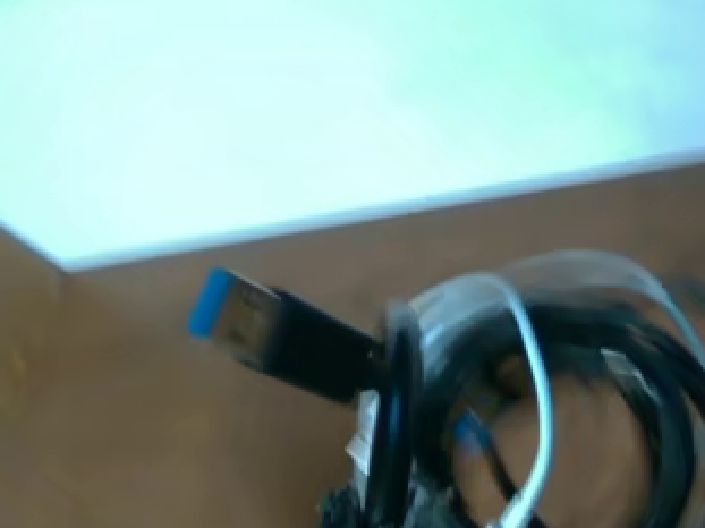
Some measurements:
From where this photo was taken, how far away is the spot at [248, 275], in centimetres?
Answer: about 81.6 centimetres
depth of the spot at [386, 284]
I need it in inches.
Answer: about 27.5 inches
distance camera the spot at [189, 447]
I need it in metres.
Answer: about 0.722 metres
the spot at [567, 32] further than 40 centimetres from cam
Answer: yes
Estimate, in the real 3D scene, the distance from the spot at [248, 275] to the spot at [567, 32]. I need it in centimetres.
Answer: about 43.6 centimetres
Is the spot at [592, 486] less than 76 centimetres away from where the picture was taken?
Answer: yes
